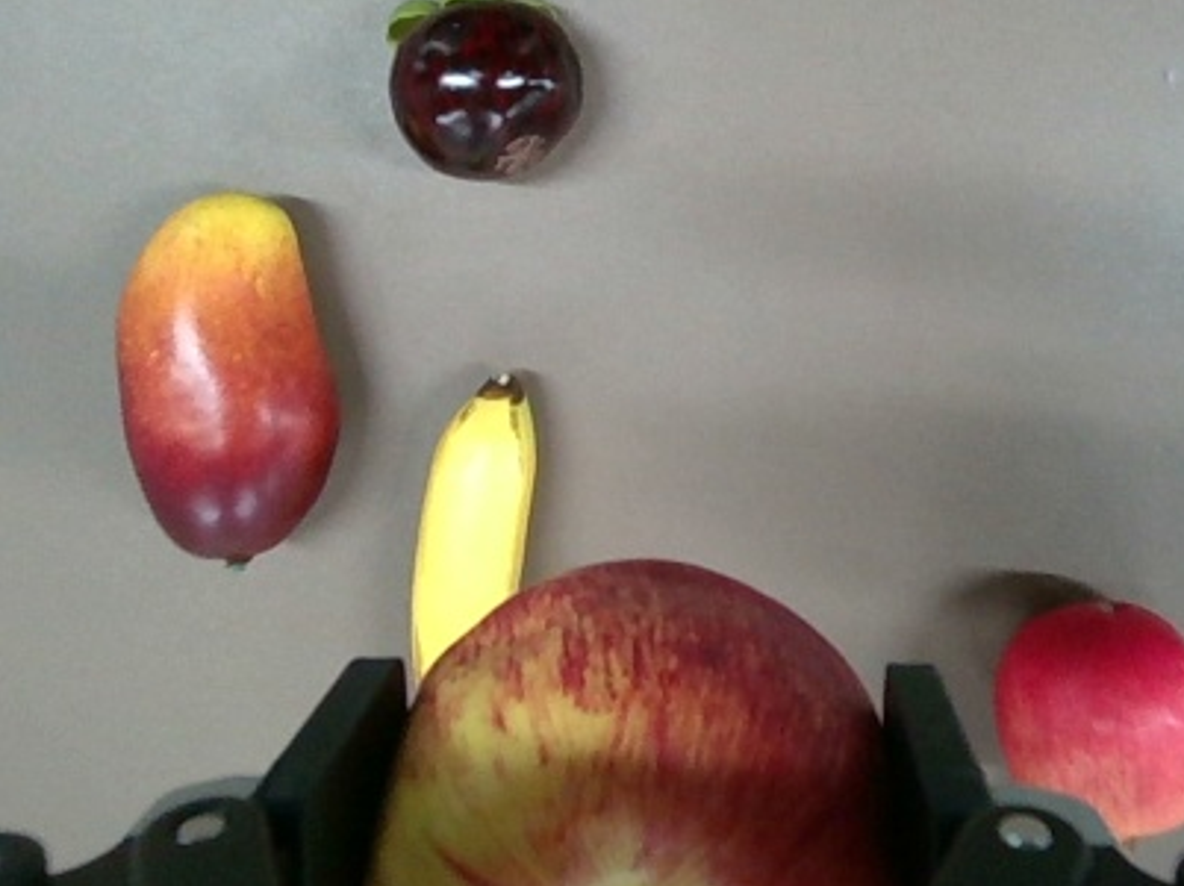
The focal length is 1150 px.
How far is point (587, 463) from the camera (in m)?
0.417
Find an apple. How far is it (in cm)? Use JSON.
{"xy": [649, 702], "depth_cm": 12.7}
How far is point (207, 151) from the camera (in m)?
0.394
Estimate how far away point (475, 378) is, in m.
0.411
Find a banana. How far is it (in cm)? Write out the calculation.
Pixel: (472, 519)
Edges: (420, 529), (525, 545)
Size in the image = √((525 - 420)² + (545 - 529)²) = 106 px
True size ≈ 3.6 cm
Depth = focal length × true size / size in the image = 1150 × 3.6 / 106 = 39.1 cm
